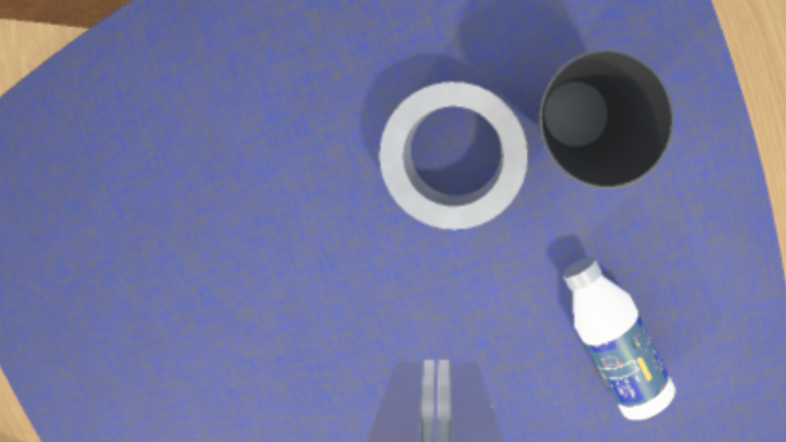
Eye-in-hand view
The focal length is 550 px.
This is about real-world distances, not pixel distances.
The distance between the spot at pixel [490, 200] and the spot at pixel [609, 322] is 14 centimetres.
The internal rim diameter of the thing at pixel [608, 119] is 8 centimetres.
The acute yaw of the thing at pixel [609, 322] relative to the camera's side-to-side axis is 58°.
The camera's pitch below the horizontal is 74°.
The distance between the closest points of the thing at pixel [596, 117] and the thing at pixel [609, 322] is 8 centimetres.
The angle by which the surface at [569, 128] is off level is 0°.
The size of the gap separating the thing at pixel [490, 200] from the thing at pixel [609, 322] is 8 centimetres.
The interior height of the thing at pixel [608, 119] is 12 centimetres.
